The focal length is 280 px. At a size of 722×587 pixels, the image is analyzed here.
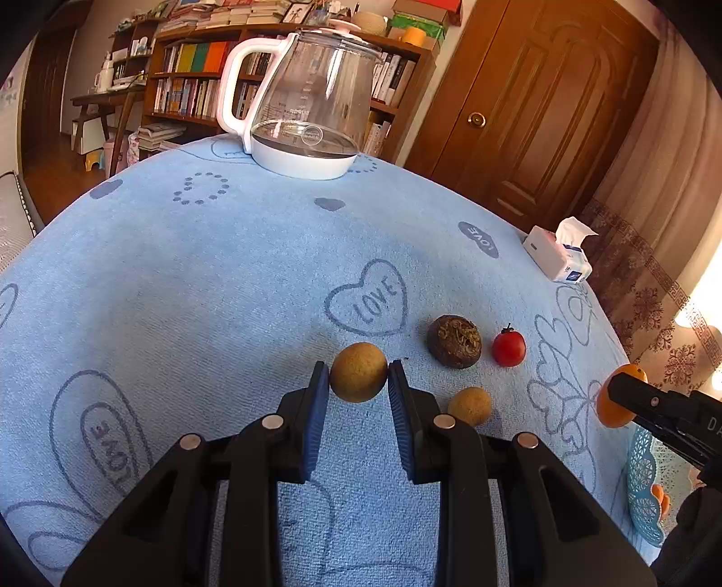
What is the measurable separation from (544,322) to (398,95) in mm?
951

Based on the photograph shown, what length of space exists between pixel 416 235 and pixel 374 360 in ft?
0.66

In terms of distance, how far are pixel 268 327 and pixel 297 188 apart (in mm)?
182

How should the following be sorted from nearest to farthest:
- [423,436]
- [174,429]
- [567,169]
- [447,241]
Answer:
[423,436] < [174,429] < [447,241] < [567,169]

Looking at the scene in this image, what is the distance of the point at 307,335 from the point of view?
0.16 meters

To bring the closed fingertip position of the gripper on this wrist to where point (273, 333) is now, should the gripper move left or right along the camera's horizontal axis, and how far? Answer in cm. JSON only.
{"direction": "left", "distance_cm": 4.8}

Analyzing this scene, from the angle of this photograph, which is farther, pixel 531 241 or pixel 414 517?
pixel 531 241

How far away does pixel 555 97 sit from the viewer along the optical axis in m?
0.70

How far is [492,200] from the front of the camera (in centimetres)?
107.5

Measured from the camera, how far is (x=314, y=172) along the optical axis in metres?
0.30

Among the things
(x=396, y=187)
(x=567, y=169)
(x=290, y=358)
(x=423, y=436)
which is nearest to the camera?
(x=423, y=436)

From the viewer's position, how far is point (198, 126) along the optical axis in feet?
3.84

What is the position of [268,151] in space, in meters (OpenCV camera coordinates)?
(-0.104, -0.170, 0.281)

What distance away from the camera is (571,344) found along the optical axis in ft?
0.84

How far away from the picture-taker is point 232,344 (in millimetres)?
138

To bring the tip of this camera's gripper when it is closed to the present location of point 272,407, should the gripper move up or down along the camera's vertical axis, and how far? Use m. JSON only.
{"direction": "down", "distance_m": 0.019}

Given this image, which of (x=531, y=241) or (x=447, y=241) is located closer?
(x=447, y=241)

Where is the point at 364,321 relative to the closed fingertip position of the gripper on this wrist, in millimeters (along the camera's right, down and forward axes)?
(5, -19, 52)

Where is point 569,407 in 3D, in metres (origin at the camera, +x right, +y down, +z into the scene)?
(0.194, 0.101, 0.185)

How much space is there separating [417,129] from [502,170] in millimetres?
405

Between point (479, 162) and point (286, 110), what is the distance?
3.348ft

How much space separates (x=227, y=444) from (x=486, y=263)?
1.035ft

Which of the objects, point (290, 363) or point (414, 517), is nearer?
point (414, 517)

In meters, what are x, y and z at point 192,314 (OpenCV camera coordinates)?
(-0.094, 0.010, 0.139)

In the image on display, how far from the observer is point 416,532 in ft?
0.32

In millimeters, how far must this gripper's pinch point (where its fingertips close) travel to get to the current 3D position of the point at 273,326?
57

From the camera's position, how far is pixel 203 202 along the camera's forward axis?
8.11 inches
